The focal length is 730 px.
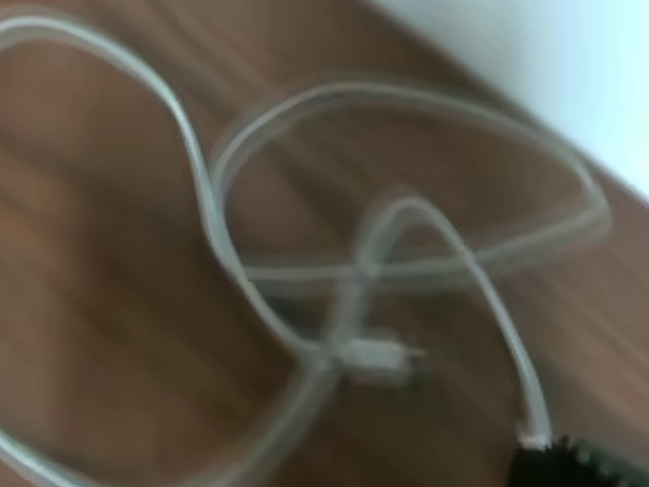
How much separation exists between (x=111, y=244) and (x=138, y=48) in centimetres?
7.6

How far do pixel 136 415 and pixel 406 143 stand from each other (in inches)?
5.32

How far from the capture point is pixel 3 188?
224 millimetres

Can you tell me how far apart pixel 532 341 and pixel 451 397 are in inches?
1.41

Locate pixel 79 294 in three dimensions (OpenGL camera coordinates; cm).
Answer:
(-7.6, -1.6, -22.0)

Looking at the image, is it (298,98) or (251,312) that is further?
(298,98)

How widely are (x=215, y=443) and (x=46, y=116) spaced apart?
4.79 inches

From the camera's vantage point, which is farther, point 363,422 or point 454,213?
point 454,213

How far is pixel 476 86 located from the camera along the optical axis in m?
0.289

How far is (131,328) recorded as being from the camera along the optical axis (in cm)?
22.1

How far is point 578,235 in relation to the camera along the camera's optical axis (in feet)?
0.911

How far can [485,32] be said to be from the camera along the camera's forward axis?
27.5 cm

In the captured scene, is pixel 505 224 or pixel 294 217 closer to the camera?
pixel 294 217

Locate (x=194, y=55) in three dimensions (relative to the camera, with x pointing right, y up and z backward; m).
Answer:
(-0.047, 0.068, -0.261)

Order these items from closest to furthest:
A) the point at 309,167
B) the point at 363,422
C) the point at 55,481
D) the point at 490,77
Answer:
1. the point at 55,481
2. the point at 363,422
3. the point at 309,167
4. the point at 490,77

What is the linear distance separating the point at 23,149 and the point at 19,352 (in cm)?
6.8

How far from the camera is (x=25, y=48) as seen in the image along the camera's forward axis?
243mm

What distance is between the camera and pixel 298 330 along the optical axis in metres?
0.236

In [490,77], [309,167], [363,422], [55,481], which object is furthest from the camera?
[490,77]

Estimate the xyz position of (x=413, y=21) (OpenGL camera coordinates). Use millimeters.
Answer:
(33, 85, -289)

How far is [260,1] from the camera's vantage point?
27.7 cm

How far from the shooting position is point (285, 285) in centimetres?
24.0

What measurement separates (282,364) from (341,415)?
23 mm
